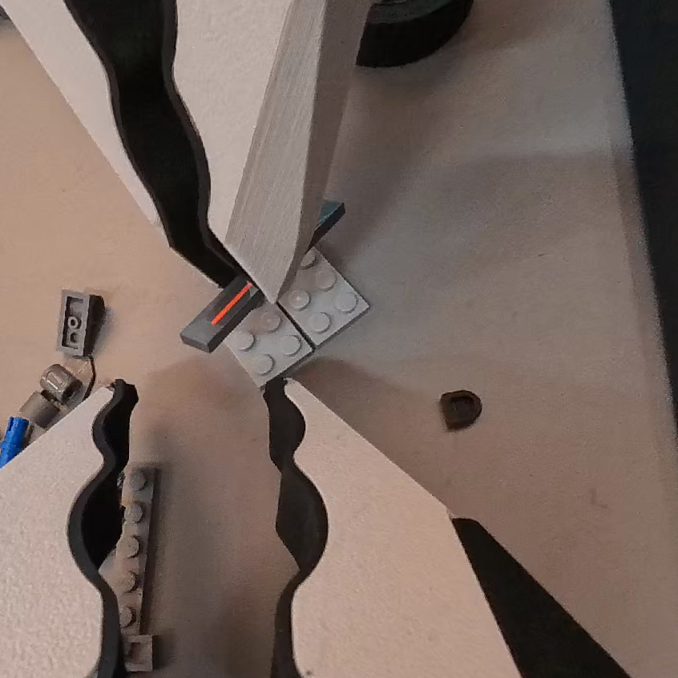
Check if point column 110, row 122 is closer to camera than point column 189, row 507. yes
Are the camera and point column 18, row 323 separated by more than 200 millimeters? no
Measure how far point column 18, row 323 and point column 189, row 507 are from each other. In millimeters, please. Digits only. 72
What distance is point column 453, row 466 from the camera at in millimeters? Digits only. 154
Say whether point column 638, row 671 sits closer to the lens than point column 489, row 10 does. yes
